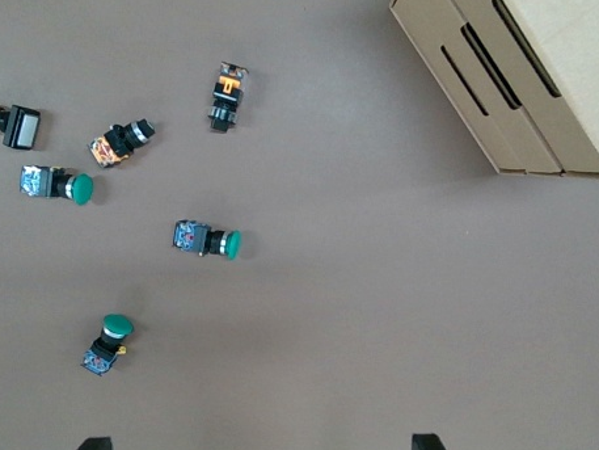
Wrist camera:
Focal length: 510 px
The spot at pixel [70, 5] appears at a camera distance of 62.6 cm.
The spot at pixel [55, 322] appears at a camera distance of 67.8 cm.
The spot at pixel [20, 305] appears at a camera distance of 67.6 cm.
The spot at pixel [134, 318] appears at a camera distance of 67.5 cm.
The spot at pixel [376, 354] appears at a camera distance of 67.5 cm.
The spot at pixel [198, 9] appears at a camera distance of 62.4 cm.
